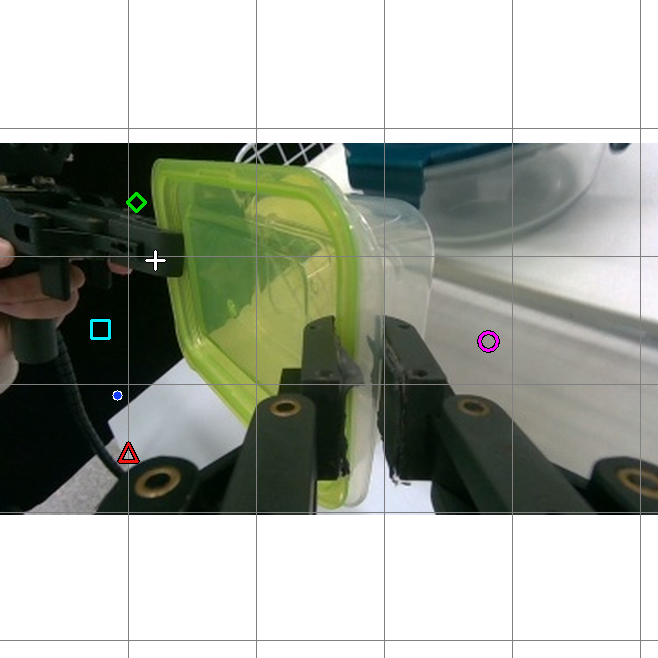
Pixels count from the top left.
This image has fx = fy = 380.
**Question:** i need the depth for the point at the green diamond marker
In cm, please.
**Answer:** roughly 106.8 centimeters

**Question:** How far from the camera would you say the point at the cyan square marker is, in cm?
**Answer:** roughly 114.8 centimeters

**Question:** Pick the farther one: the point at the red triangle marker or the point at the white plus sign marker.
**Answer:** the point at the red triangle marker

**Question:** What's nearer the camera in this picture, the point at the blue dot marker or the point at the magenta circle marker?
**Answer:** the point at the magenta circle marker

